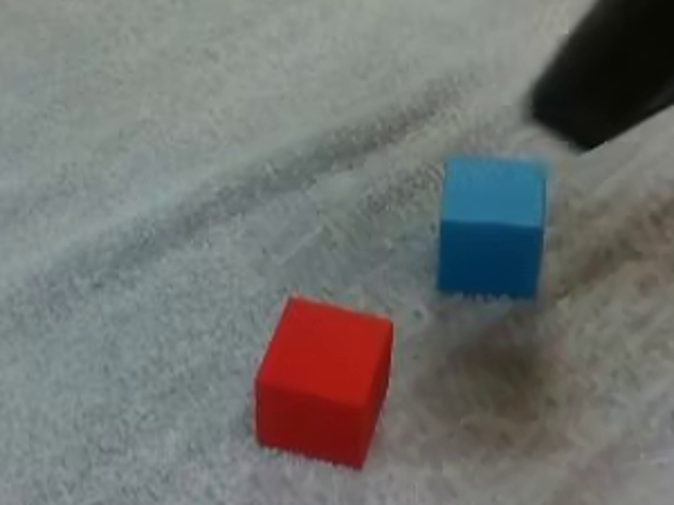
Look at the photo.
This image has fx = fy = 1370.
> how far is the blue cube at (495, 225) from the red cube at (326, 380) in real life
96mm
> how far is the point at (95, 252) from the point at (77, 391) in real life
74mm
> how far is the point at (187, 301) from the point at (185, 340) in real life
20mm
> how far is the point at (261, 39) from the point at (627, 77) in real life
337mm
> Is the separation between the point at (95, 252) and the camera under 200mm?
no
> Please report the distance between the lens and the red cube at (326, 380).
453mm
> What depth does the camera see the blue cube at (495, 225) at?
505mm
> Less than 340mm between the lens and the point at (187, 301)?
no
